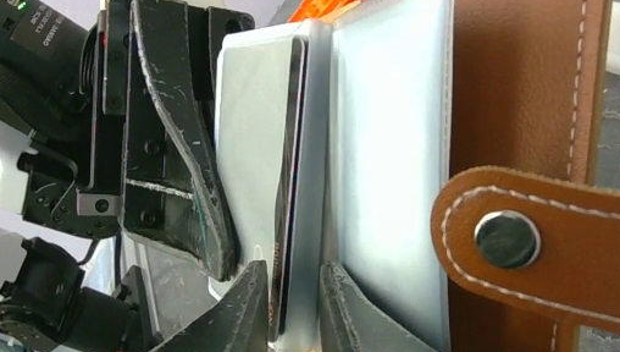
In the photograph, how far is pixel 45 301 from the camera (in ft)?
1.534

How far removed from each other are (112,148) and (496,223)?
0.191m

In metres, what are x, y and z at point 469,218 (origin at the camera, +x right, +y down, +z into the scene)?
(0.029, 0.008, 0.096)

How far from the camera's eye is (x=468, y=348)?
116mm

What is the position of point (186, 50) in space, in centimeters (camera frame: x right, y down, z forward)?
(-5.0, -5.0, 21.5)

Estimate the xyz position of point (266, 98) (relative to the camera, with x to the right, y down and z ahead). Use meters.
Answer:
(-0.013, -0.022, 0.156)

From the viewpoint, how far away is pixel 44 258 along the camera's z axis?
19.00 inches

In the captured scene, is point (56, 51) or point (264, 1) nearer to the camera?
point (56, 51)

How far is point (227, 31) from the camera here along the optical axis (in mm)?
229

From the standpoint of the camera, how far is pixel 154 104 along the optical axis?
22.1 cm

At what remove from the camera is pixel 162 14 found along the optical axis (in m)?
0.216

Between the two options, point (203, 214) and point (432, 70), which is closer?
point (432, 70)

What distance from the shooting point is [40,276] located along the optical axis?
1.547ft

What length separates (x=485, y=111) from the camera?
4.58 inches

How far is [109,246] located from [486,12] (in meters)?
0.728

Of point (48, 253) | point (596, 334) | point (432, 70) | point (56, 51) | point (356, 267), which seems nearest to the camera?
point (432, 70)

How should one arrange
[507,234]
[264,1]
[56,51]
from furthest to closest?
[264,1] → [56,51] → [507,234]

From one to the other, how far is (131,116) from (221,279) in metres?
0.087

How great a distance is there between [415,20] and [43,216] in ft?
0.992

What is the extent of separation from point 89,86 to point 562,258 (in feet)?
0.848

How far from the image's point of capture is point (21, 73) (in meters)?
0.272

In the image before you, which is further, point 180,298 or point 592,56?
point 180,298

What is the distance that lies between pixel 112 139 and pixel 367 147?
148mm
